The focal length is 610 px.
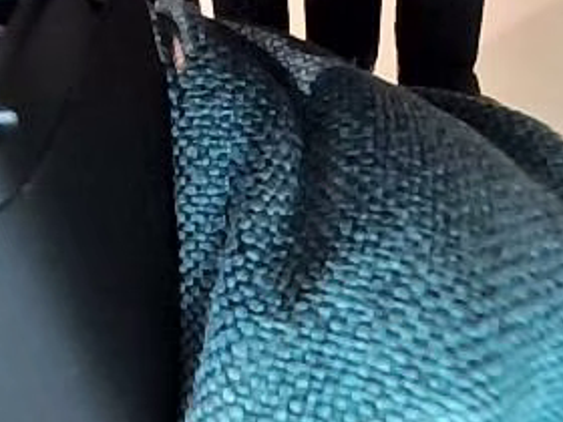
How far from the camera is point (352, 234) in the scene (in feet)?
0.214

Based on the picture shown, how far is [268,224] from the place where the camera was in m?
0.066

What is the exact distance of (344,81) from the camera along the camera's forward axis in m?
0.076

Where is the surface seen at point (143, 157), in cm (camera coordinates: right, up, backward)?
(-1.4, 0.5, -6.1)

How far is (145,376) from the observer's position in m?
0.063

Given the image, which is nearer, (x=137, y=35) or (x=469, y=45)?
(x=137, y=35)

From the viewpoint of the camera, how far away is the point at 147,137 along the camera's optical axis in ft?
0.202

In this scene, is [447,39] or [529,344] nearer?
[529,344]

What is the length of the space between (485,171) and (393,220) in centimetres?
1.4

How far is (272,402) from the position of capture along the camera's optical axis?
2.43 inches

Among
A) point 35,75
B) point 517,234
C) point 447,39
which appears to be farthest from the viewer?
point 447,39

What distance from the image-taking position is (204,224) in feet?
0.221

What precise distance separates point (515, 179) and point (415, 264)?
0.063ft

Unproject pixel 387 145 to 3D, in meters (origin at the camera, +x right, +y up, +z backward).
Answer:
(0.012, 0.008, -0.070)

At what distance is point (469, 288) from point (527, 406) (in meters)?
0.014

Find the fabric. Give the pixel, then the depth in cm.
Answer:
(459, 360), 6.3 cm

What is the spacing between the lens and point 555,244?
0.232 ft
